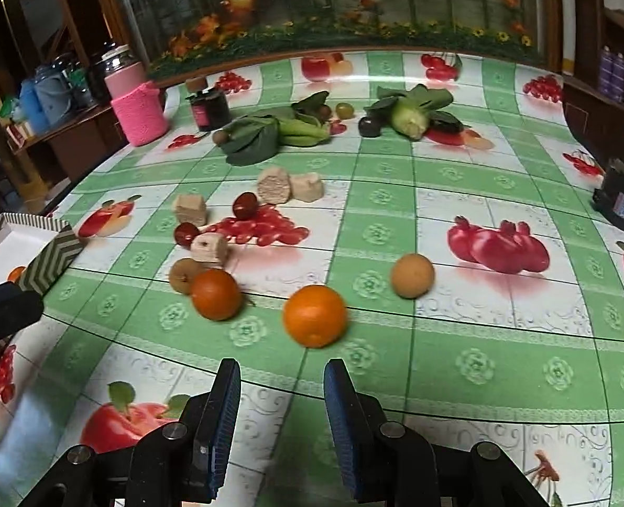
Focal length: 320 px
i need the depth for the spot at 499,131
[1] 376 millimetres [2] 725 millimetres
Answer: 1
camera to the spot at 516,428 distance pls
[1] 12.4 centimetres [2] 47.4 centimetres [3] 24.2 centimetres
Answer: 1
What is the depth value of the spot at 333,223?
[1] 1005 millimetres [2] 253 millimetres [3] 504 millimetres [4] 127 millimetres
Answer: 2
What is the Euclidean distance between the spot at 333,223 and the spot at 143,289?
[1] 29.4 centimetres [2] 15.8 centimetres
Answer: 2
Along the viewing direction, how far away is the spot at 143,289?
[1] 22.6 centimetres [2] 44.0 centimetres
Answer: 1
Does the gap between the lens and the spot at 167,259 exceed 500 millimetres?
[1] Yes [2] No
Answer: 2
